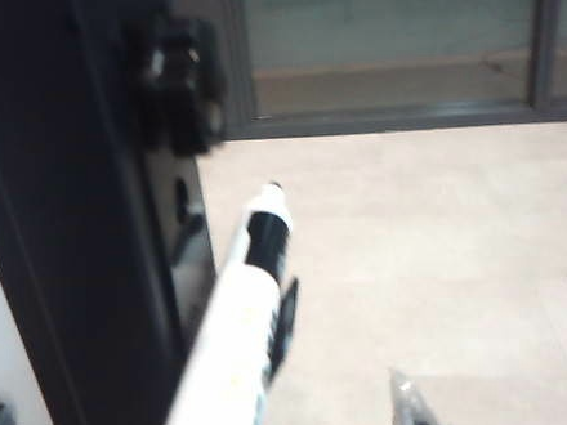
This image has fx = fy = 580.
[request] Report the depth value at the pen at (x=228, y=363).
[reply] 10.1 cm
[request] whether pixel (x=387, y=142) is farther from the viewer than the black clamp-like fitting at (x=177, y=83)
[reply] yes
[request] How far are the pen at (x=228, y=363) and pixel (x=102, y=217) from each other?
[reply] 3.4 cm
[request] how far apart the black clamp-like fitting at (x=177, y=83) and pixel (x=85, y=343)
[reply] 4.9 cm
[request] Which of pixel (x=315, y=251) and pixel (x=259, y=178) is at the greater distance from the camera?
[reply] pixel (x=259, y=178)
[request] dist pixel (x=409, y=53) to pixel (x=387, y=142)?
[reply] 32.0 cm
[request] Which would the camera see as farther away: pixel (x=409, y=53) or pixel (x=85, y=343)?
[reply] pixel (x=409, y=53)
[request] Depth of pixel (x=102, y=217) from the viewer?
[reply] 8.8 cm
